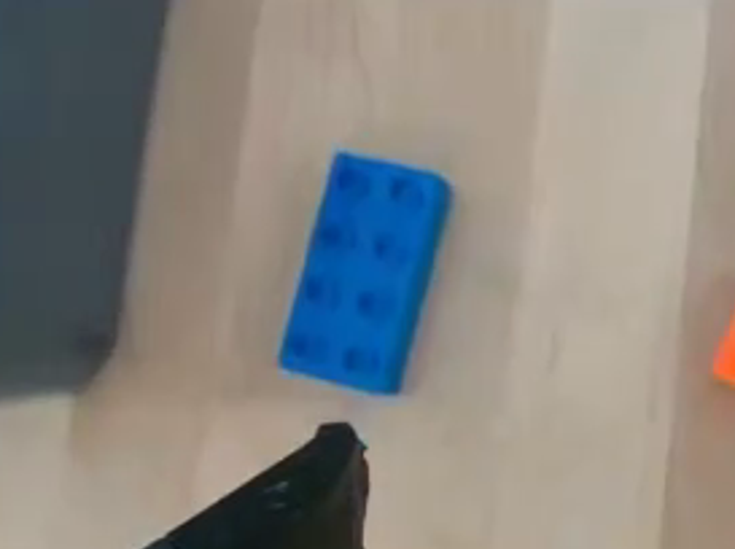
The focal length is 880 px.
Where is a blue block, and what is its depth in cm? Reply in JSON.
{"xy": [364, 270], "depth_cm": 24.0}
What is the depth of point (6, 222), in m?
0.22
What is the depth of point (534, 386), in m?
0.25
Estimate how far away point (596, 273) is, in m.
0.25
